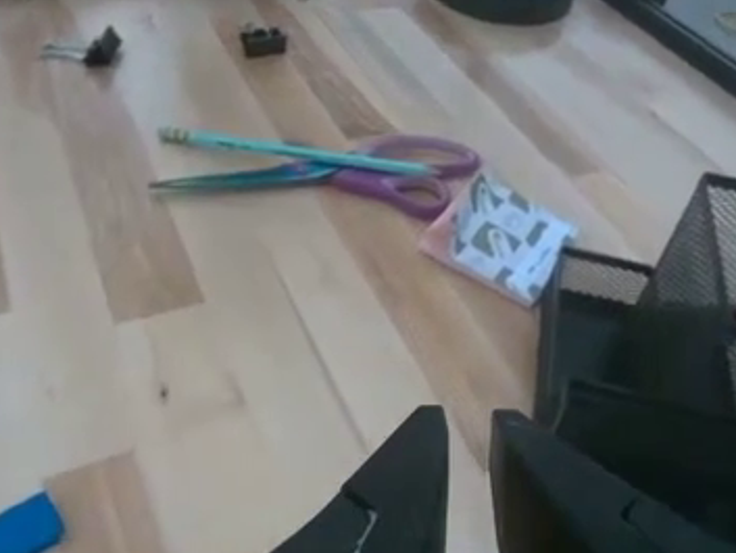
The distance between the camera and the spot at pixel (476, 372) comes out to 34.5 centimetres.
The camera depth at the spot at pixel (11, 393) is 31.3 centimetres.
Comparing the spot at pixel (71, 549) with the spot at pixel (501, 297), the object at greater depth is the spot at pixel (501, 297).
Going straight from the spot at pixel (476, 372) to the spot at pixel (46, 424) covers 20.4 centimetres.
Between the spot at pixel (534, 124) and the spot at pixel (46, 424), the greater distance from the camera belongs to the spot at pixel (534, 124).
Taking depth into account, the spot at pixel (71, 549) and the spot at pixel (215, 529) are 5.5 centimetres apart.
The picture puts the spot at pixel (215, 529) at a depth of 27.5 centimetres.
